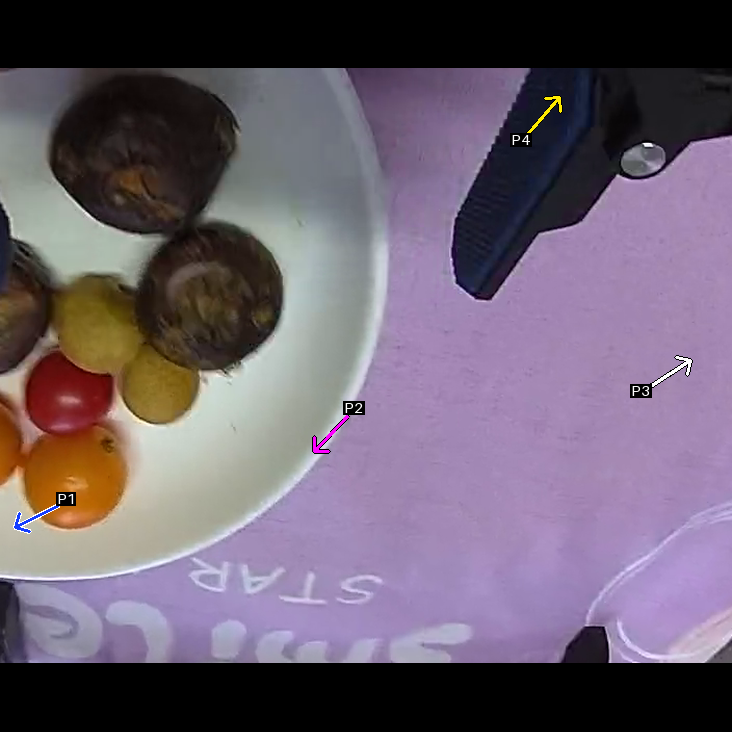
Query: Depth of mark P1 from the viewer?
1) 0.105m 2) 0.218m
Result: 2
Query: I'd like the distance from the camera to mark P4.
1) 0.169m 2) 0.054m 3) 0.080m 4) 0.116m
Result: 3
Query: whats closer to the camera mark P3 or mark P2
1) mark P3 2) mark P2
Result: 2
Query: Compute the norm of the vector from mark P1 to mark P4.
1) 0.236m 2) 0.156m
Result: 1
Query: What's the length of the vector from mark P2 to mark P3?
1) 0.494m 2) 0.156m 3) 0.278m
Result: 2
